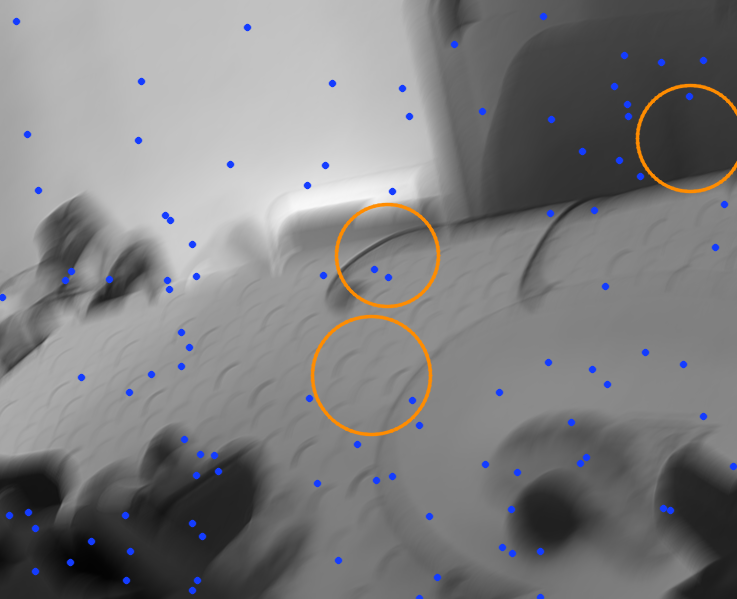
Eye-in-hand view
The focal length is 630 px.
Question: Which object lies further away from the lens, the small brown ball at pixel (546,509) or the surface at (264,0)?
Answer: The surface at (264,0).

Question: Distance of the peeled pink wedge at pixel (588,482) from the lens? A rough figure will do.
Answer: 214 mm.

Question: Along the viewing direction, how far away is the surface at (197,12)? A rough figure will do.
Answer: 1653 mm.

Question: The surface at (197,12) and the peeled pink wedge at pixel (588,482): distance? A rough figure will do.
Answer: 1793 mm.

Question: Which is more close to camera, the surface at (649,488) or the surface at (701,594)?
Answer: The surface at (701,594).

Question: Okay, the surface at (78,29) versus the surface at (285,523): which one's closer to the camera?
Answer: The surface at (285,523).

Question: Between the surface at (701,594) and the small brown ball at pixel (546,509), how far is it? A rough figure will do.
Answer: 156 mm.

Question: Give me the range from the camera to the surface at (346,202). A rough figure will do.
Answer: 1801 mm.

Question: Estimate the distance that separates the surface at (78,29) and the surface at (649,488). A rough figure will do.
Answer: 2053 mm.

